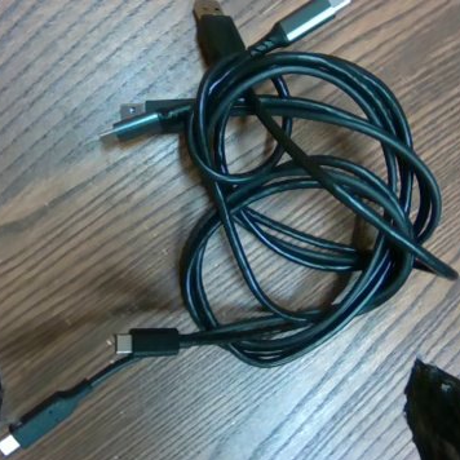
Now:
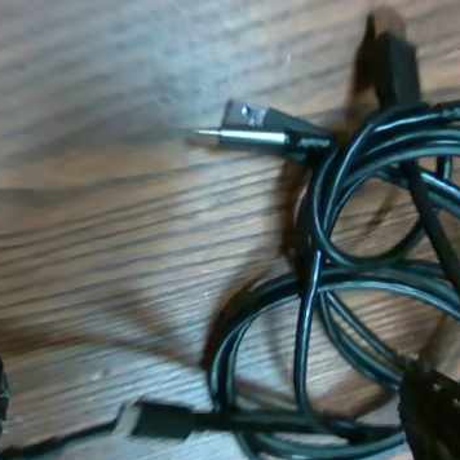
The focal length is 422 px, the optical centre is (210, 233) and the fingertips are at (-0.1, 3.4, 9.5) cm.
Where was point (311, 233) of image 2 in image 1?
[202, 171]
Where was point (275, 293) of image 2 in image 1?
[206, 227]
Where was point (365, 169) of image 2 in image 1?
[222, 113]
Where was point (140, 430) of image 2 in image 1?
[138, 351]
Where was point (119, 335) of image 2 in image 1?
[114, 304]
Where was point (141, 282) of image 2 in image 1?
[113, 259]
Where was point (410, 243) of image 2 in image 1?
[277, 150]
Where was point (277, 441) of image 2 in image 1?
[262, 341]
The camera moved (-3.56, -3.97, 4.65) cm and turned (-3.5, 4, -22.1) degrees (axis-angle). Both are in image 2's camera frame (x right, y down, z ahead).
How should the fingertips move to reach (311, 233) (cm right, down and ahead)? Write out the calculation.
Match in image 1: (202, 171)
Lens distortion: small
With the camera's turn undone = (202, 171) rotated by (3.5, -4, 22.1) degrees = (202, 141)
Disparity in x = 202 − 311 = -109 px
Pixels from centre = 202 − 210 = -8 px
Depth = (focal length × move right − pixels from centre × move ahead) ÷ disparity = (422 × (-3.56) − (-8) × 4.65) ÷ (-109) = (-1502.32 − (-37.2)) ÷ (-109) = -1465.12 ÷ (-109) = 13.4 cm
Right of the camera = (x − centre x) × depth ÷ focal length = (311 − 210) × 13.4 ÷ 422 = 3.2 cm
Down from the camera = (y − centre y) × depth ÷ focal length = (233 − 233) × 13.4 ÷ 422 = 0.0 cm
Offset = (right, down, depth) − fingertips = (3.2, 0.0, 13.4) − (-0.1, 3.4, 9.5) = (3.3, -3.4, 3.9) cm
Between the fingers? no
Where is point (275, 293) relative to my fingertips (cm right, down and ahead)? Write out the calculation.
Match in image 1: (206, 227)
Lens distortion: small
With the camera's turn undone = (206, 227) rotated by (3.5, -4, 22.1) degrees = (185, 195)
Disparity in y = 195 − 293 = -98 px
Pixels from centre = 195 − 233 = -38 px
Depth = (focal length × move down − pixels from centre × move ahead) ÷ disparity = (422 × (-3.97) − (-38) × 4.65) ÷ (-98) = (-1675.34 − (-176.7)) ÷ (-98) = -1498.64 ÷ (-98) = 15.3 cm
Right of the camera = (x − centre x) × depth ÷ focal length = (275 − 210) × 15.3 ÷ 422 = 2.4 cm
Down from the camera = (y − centre y) × depth ÷ focal length = (293 − 233) × 15.3 ÷ 422 = 2.2 cm
Offset = (right, down, depth) − fingertips = (2.4, 2.2, 15.3) − (-0.1, 3.4, 9.5) = (2.5, -1.2, 5.8) cm
Between the fingers? no
